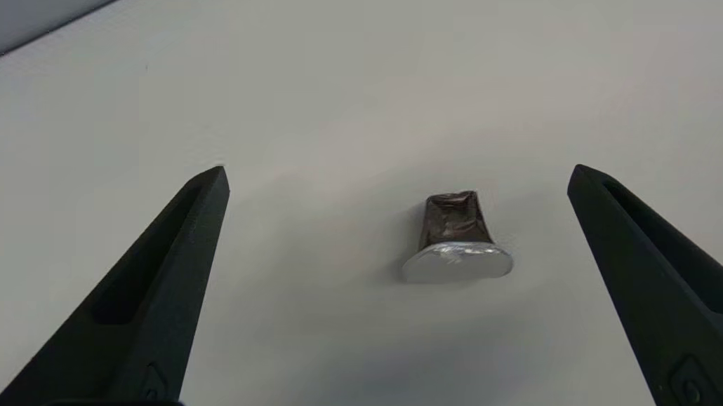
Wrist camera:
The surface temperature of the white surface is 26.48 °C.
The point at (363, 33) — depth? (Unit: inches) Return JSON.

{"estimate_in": 7}

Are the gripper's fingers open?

Yes, they are open

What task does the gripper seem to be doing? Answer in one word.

Grasping

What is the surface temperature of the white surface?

26.48 °C

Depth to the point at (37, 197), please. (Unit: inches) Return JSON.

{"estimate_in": 7}

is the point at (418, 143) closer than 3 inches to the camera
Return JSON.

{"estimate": false}

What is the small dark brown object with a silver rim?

A coffee capsule

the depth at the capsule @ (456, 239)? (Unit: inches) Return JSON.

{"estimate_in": 6}

